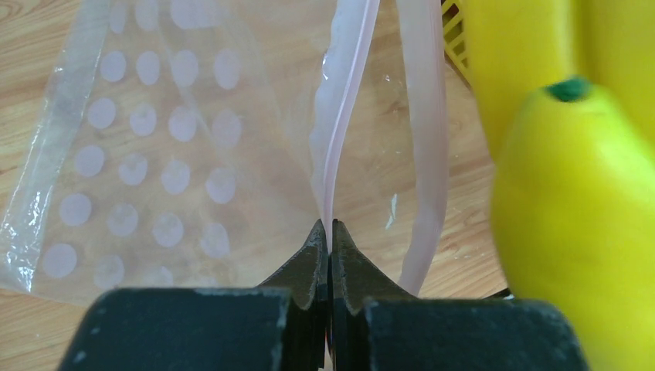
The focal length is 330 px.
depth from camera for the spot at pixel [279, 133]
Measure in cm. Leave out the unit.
29.9

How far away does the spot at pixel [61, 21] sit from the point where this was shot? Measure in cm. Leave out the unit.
27.8

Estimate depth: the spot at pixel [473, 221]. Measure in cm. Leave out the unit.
32.2

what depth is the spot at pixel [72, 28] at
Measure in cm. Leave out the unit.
27.8

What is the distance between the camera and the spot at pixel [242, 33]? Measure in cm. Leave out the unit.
30.2

